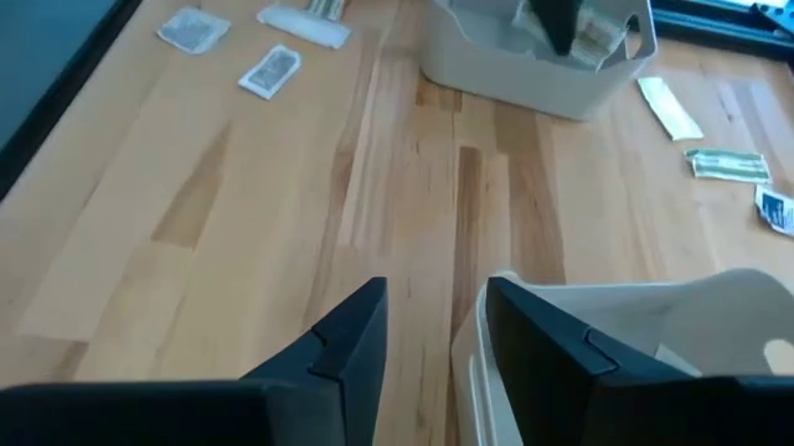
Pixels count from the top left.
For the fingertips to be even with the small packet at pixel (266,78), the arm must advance 0.28m.
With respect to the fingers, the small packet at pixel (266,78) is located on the left.
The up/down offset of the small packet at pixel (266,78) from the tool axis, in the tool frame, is 0.05m up.
